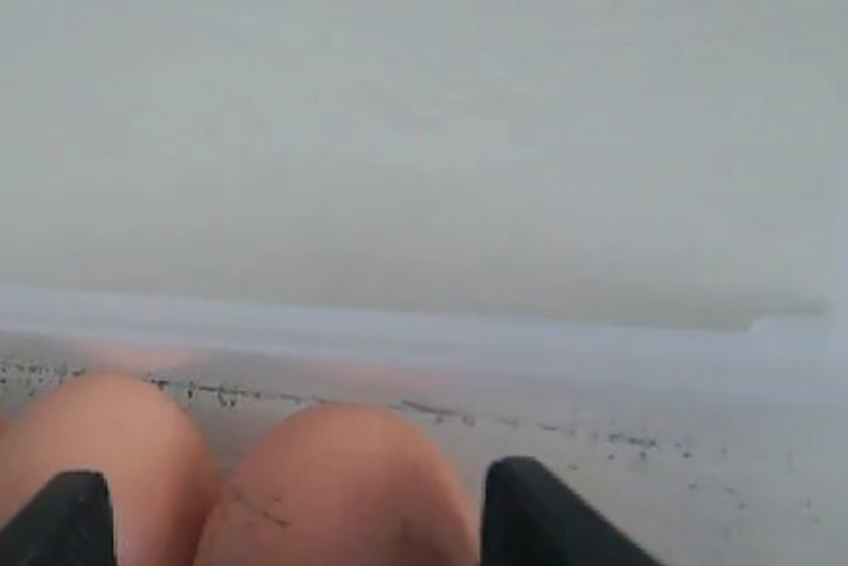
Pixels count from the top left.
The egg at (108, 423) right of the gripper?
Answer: No.
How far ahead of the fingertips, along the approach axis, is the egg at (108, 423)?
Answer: I'd say 2.9 cm.
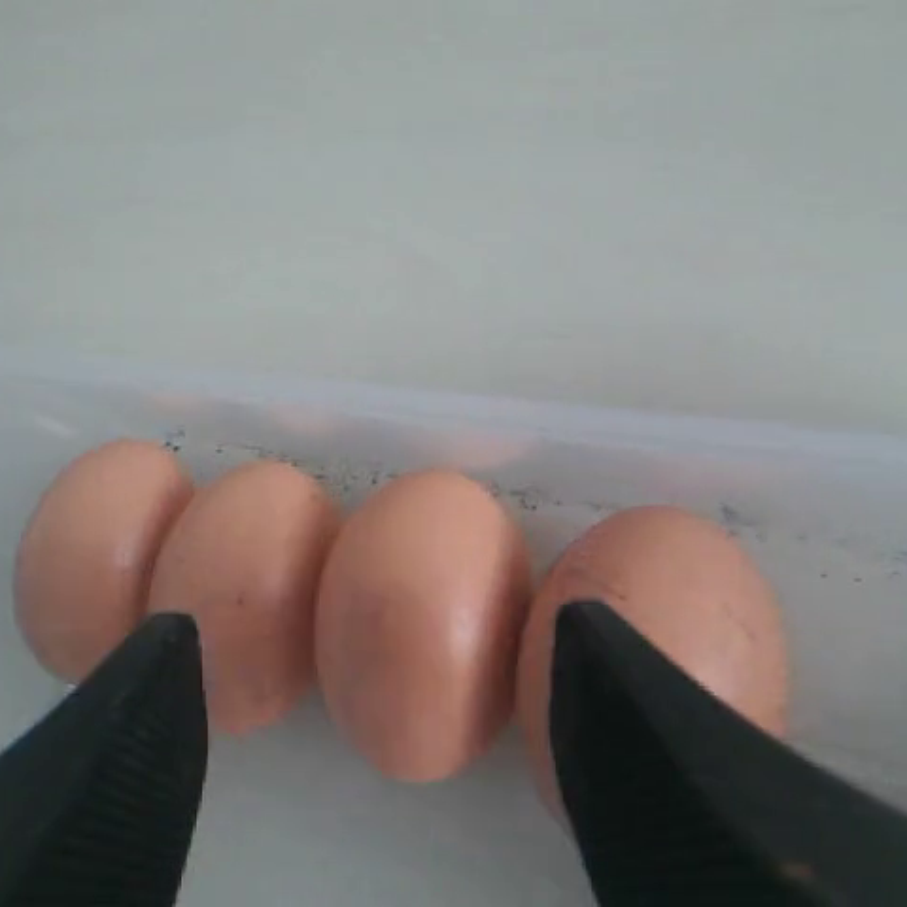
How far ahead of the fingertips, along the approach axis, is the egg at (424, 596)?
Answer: I'd say 4.2 cm.
